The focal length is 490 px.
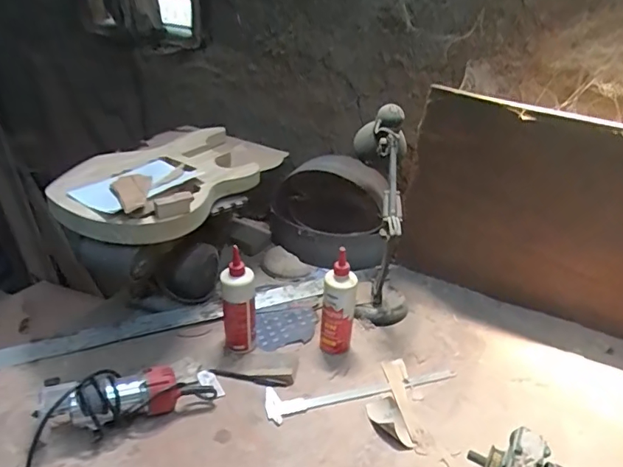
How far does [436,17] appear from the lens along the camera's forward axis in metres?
1.09

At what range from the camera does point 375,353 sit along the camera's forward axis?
1.03 metres

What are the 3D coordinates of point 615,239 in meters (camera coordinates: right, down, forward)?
(0.627, 0.011, 1.001)

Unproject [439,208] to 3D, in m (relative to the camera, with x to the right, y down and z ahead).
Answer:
(0.305, -0.059, 1.165)

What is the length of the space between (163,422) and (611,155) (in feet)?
3.13

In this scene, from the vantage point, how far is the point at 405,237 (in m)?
1.26

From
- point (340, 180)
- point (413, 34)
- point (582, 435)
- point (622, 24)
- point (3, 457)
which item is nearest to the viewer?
point (3, 457)

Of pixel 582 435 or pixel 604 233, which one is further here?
pixel 604 233

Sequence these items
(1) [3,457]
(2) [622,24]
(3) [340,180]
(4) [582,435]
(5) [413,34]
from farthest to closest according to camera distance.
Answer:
(3) [340,180] → (5) [413,34] → (2) [622,24] → (4) [582,435] → (1) [3,457]

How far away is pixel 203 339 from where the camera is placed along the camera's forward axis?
1026 mm

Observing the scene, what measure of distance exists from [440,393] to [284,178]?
28.33 inches

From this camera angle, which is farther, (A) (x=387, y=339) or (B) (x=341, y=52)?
(B) (x=341, y=52)

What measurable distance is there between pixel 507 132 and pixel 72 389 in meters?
0.93

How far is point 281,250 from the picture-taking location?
129.0 cm

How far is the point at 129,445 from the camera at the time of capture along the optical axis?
0.81m

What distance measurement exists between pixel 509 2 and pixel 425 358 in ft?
2.52

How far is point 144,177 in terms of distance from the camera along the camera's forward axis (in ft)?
3.10

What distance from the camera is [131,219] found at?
0.80 metres

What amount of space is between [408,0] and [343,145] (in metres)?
0.40

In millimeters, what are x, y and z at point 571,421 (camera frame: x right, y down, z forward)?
(475, 345, 891)

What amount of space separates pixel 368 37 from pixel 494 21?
0.29 meters

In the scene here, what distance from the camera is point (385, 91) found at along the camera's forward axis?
1.16 meters
